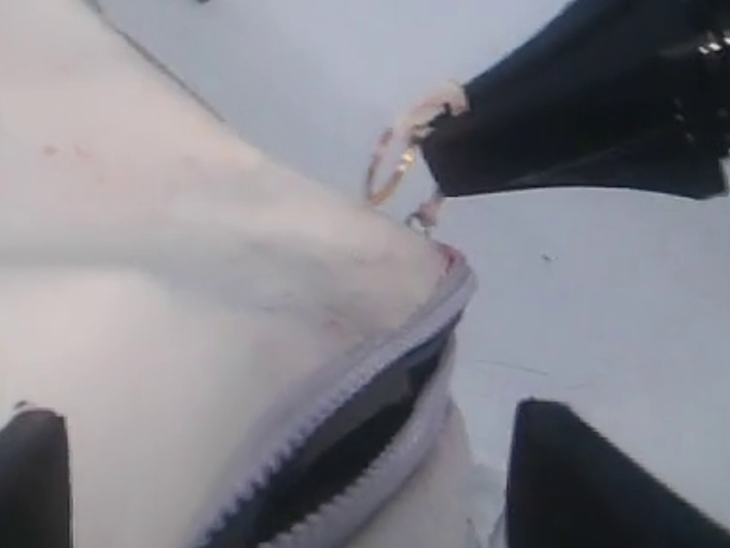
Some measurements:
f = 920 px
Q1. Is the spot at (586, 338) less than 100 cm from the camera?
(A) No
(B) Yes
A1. B

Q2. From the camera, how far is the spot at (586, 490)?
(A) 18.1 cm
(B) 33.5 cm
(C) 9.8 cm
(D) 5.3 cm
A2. C

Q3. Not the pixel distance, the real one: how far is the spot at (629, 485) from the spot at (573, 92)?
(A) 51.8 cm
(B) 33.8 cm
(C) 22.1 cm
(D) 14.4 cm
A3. D

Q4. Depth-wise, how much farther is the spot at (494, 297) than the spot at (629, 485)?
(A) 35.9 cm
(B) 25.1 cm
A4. A

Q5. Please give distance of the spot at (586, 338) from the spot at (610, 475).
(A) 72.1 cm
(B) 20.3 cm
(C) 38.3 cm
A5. C

